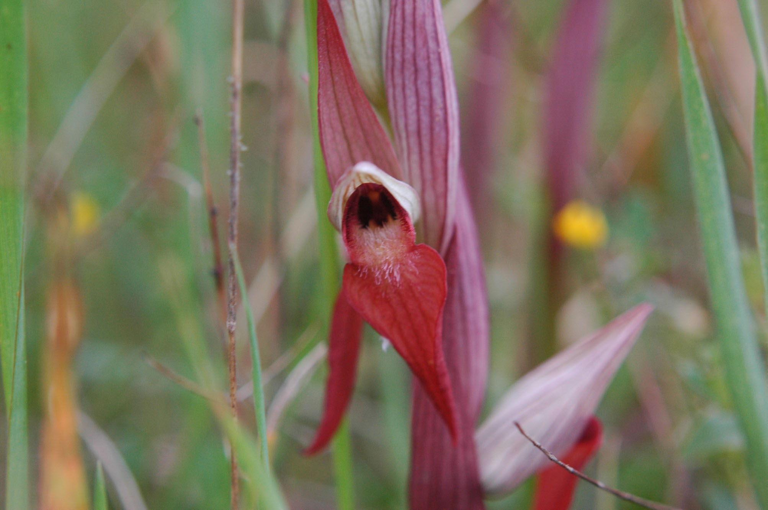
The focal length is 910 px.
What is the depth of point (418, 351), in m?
0.088
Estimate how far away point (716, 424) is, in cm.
12.6
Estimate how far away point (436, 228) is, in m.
0.097
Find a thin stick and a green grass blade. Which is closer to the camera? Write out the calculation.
Thin stick: pixel (211, 214), depth: about 11.4 cm
Green grass blade: pixel (255, 361), depth: about 8.9 cm
Depths: 8.9 < 11.4
Closer: green grass blade
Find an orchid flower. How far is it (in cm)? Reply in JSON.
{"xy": [553, 403], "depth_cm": 10.6}
